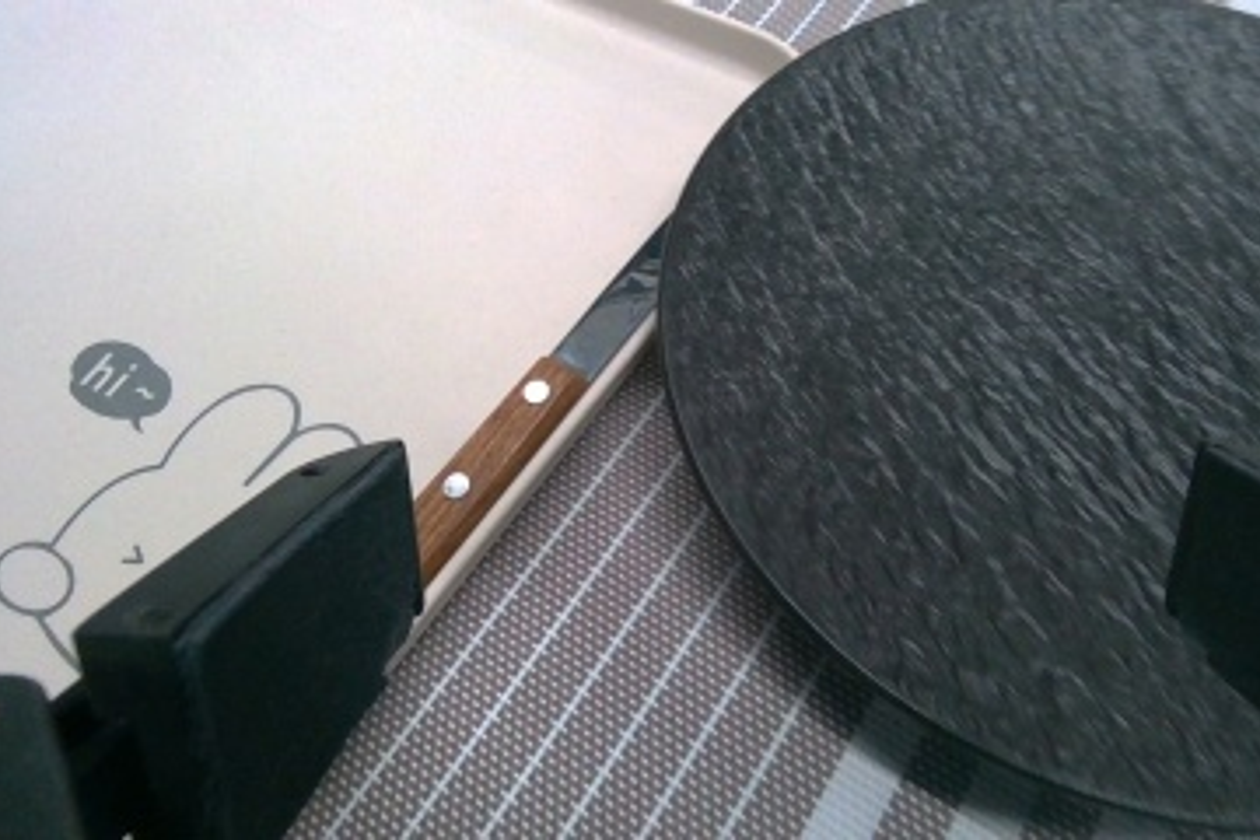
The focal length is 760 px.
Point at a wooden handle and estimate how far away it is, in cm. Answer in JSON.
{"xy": [502, 446], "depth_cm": 16.9}
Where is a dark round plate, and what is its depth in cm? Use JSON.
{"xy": [1069, 229], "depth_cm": 18.5}
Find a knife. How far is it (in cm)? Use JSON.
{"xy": [460, 495], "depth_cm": 16.4}
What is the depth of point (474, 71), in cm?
24.2
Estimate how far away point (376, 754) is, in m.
0.15
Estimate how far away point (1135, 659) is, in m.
0.14
